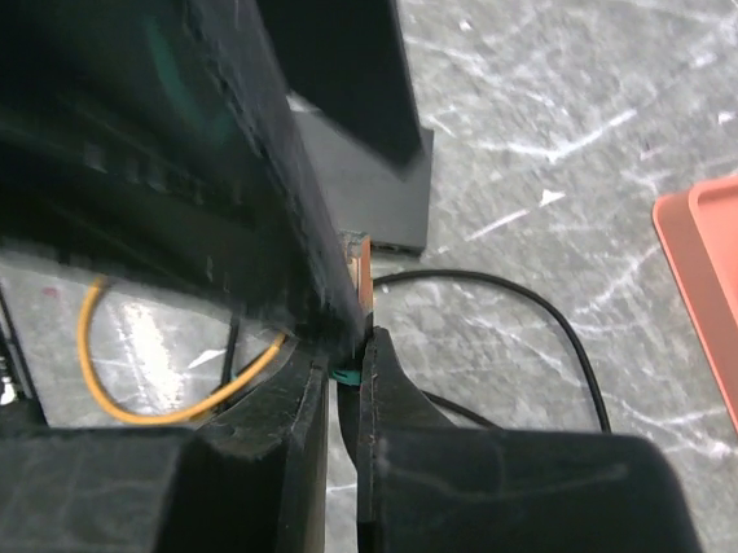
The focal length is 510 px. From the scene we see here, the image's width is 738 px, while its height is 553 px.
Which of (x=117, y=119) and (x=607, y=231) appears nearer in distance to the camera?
(x=117, y=119)

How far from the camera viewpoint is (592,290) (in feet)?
1.341

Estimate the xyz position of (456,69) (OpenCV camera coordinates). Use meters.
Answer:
(0.077, -0.183, 0.448)

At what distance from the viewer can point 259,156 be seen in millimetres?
67

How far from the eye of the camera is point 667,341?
0.405 m

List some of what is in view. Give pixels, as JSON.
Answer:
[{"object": "orange cable", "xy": [170, 417]}, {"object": "plug", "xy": [355, 272]}]

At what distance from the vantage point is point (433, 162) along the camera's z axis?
42.3 centimetres

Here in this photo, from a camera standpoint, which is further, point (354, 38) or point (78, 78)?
point (354, 38)

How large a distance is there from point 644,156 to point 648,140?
0.017 meters

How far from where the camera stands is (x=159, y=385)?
0.359 metres

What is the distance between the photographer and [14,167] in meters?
0.071

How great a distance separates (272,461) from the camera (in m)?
0.047

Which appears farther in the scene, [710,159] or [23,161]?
[710,159]

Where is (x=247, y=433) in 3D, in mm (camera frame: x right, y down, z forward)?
(-17, 22, 73)

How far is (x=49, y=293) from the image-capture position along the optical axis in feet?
1.207

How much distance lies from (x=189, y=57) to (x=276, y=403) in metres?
0.056

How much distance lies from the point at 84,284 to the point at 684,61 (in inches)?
21.88

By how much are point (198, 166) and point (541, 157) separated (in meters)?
0.412
